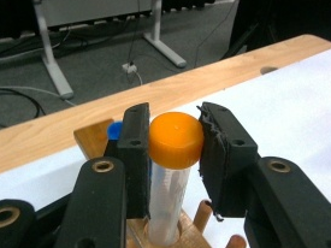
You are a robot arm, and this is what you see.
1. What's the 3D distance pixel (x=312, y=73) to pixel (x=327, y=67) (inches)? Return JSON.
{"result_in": 1.9}
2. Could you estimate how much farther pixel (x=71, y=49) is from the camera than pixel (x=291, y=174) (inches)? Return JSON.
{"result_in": 67.2}
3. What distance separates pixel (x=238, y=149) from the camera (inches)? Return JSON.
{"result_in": 3.0}
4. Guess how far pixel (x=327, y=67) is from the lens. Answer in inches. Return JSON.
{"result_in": 19.8}
